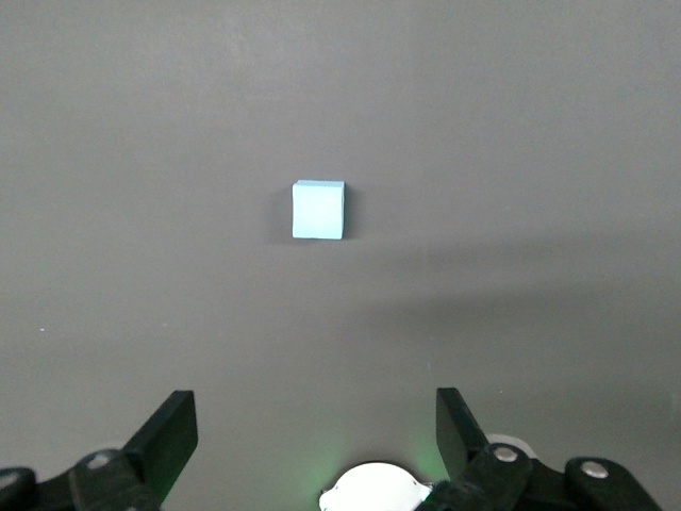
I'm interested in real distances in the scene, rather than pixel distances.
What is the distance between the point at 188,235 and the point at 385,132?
297 millimetres

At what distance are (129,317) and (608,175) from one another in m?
0.682

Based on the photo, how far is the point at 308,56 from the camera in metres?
0.495

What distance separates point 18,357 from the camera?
623mm

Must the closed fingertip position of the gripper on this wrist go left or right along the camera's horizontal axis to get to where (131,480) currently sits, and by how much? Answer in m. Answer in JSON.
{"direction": "left", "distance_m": 0.041}

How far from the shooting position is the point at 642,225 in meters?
0.536

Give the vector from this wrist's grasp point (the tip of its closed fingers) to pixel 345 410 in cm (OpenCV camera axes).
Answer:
(1.3, 16.7, 46.4)

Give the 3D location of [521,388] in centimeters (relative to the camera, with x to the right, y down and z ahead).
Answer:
(26.4, 18.9, 60.7)

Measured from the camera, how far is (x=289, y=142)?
1.719 feet

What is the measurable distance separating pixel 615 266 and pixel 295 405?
19.53 inches

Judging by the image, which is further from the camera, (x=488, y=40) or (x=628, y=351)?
(x=628, y=351)

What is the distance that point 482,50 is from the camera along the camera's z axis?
0.486m

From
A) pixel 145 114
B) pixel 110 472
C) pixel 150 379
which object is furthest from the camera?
pixel 150 379

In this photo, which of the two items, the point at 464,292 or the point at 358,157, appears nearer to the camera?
the point at 358,157

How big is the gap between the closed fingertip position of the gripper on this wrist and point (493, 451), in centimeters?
7.6

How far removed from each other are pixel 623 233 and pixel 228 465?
26.76 inches

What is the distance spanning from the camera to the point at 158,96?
0.513 m

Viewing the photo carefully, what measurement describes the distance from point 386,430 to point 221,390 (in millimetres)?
261

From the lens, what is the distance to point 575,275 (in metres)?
0.558

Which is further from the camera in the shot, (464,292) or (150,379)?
(150,379)

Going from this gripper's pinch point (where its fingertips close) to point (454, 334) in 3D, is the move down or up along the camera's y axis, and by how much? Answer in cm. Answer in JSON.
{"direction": "down", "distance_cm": 4.4}

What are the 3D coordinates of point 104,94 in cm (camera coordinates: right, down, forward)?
(-30.1, -20.9, 51.4)

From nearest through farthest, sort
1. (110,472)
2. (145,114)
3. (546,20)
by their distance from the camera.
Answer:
(110,472) → (546,20) → (145,114)

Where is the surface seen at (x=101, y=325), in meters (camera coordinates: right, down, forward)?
(-0.357, 0.096, 0.604)

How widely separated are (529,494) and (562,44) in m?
0.537

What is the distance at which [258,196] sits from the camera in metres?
0.544

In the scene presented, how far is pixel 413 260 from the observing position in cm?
56.0
